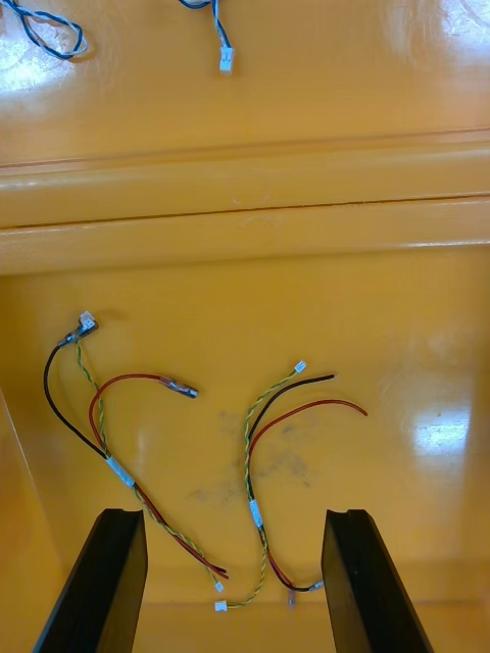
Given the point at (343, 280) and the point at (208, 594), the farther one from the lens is the point at (208, 594).
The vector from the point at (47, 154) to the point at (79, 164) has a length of 15 mm.
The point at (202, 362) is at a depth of 215 mm.
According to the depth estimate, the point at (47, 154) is 179 mm from the camera.
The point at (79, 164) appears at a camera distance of 179 mm.
